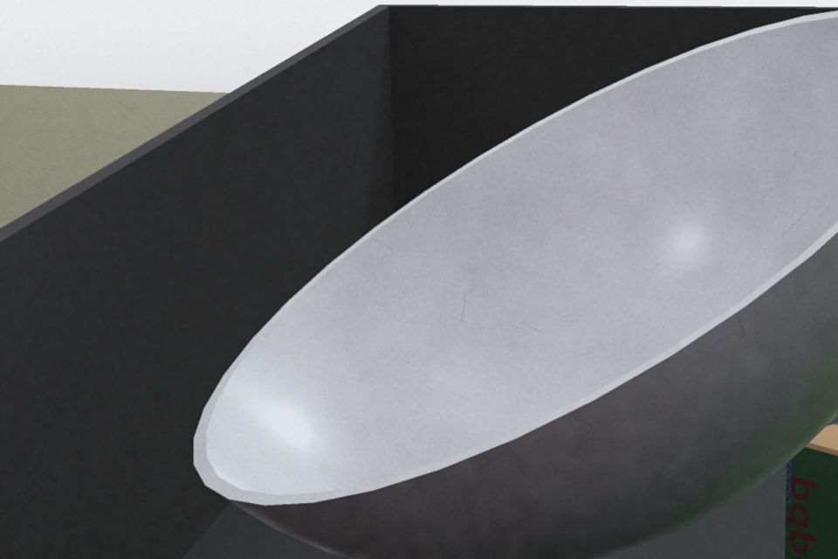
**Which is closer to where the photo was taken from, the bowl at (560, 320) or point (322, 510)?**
point (322, 510)

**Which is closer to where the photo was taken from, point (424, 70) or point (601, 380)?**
point (601, 380)

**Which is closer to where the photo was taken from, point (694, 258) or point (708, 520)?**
point (694, 258)

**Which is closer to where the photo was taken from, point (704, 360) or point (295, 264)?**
point (704, 360)

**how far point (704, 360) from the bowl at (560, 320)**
15 cm

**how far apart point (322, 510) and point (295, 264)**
35 cm

